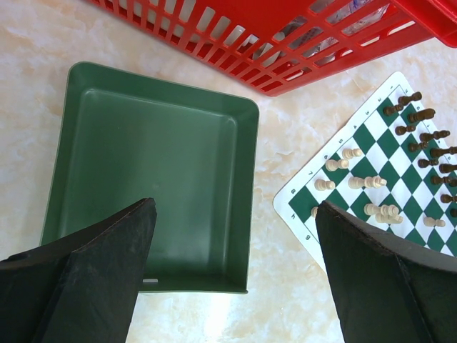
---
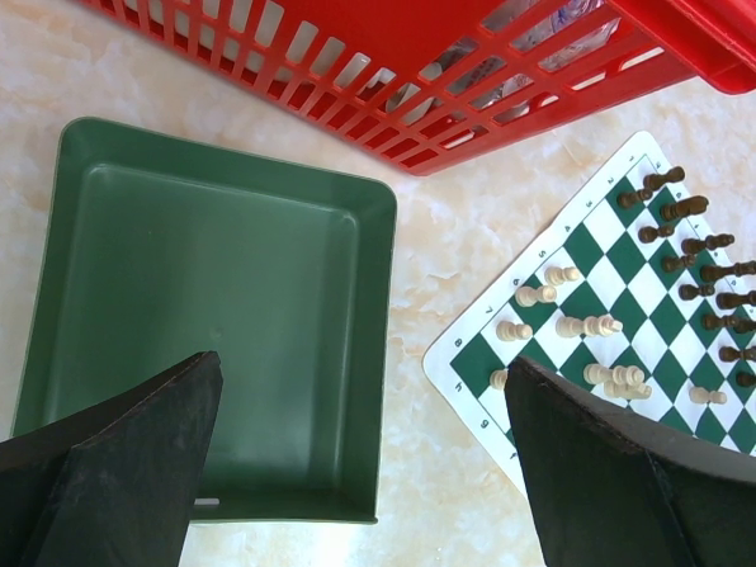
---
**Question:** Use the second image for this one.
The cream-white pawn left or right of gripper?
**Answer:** Right.

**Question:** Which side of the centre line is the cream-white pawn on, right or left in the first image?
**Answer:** Right.

